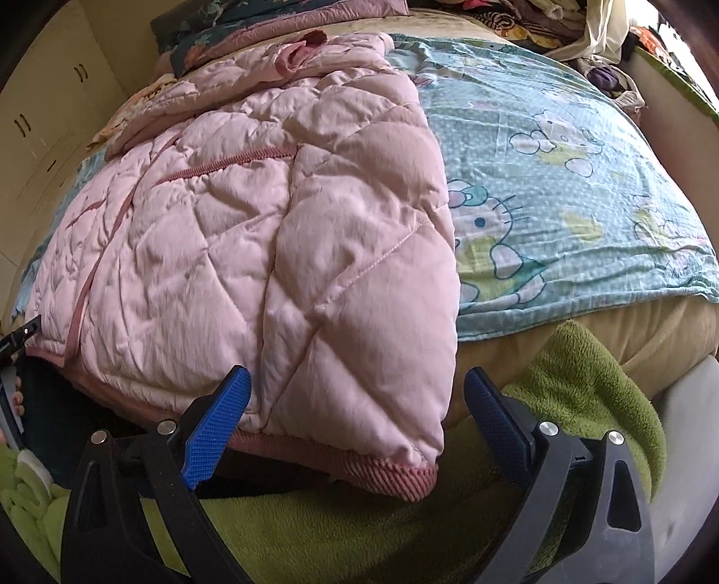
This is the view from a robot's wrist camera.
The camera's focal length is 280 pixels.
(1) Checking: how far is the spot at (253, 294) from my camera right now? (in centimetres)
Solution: 11.7 cm
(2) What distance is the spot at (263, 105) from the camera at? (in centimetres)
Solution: 20.4 cm
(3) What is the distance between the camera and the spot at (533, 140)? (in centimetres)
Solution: 17.4 cm
